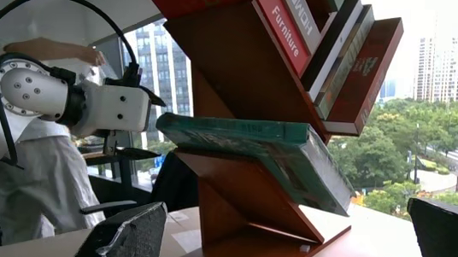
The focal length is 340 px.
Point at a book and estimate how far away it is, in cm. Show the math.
Pixel: (351, 109)
Edge pixels: (352, 68), (381, 83)
Apparent size = √((381 − 352)² + (83 − 68)²) = 33 px
Real size ≈ 4.5 cm
Distance from the camera = focal length × real size / apparent size = 340 × 4.5 / 33 = 46.4 cm
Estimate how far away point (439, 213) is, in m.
0.084
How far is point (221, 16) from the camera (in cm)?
36.1
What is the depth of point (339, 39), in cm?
44.9
